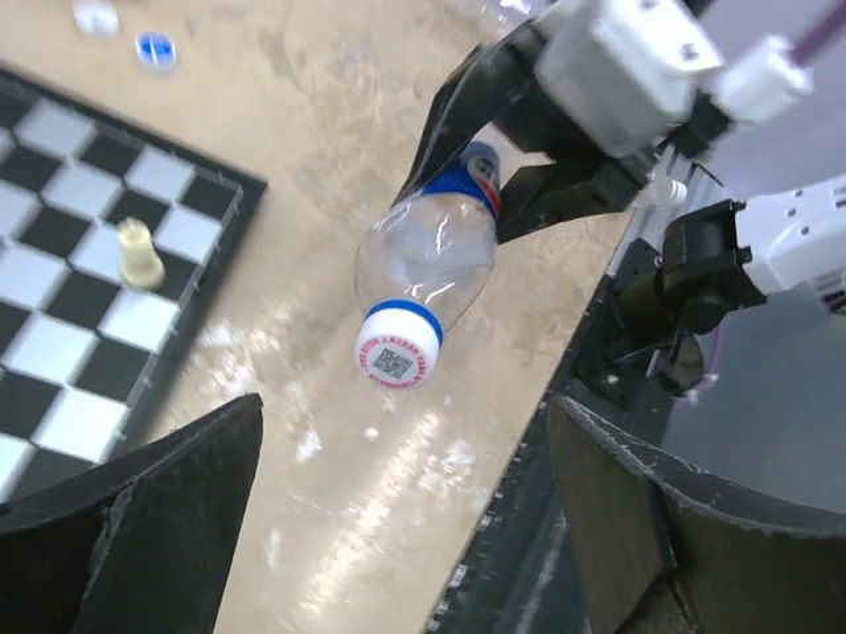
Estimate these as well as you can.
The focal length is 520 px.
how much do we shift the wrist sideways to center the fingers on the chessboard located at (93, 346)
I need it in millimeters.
left: 201
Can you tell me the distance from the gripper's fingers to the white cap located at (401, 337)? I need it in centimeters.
3.2
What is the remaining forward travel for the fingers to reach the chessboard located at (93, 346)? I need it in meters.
0.120
